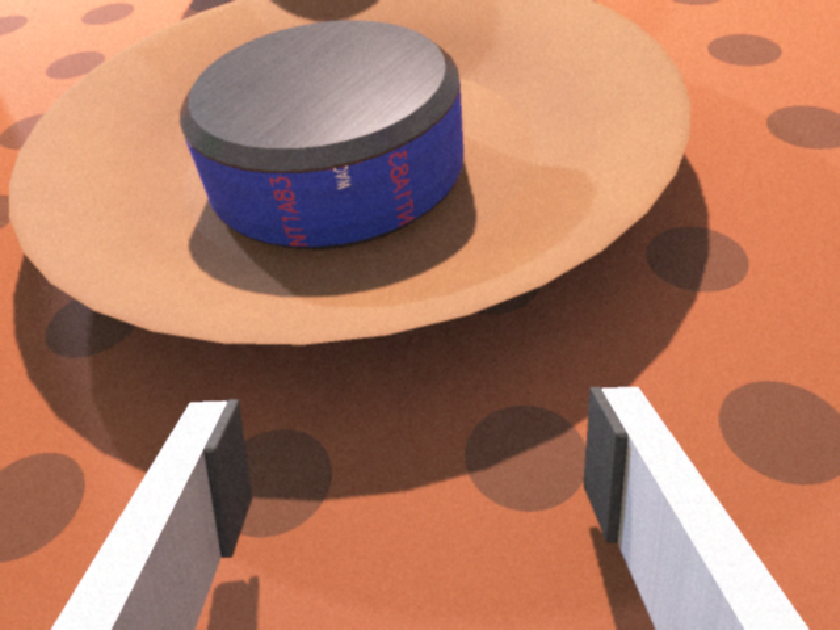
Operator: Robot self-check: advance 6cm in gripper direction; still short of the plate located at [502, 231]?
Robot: yep
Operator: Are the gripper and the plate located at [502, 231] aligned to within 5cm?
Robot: yep
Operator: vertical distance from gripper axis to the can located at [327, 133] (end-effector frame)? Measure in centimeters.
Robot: up by 5.3
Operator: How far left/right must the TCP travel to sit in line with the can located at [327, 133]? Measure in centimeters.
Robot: left by 2.2
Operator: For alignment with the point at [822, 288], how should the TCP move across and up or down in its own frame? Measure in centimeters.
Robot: right by 10.8 / up by 1.5
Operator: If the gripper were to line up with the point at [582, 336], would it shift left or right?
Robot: right
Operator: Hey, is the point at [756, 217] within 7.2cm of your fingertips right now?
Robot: nope
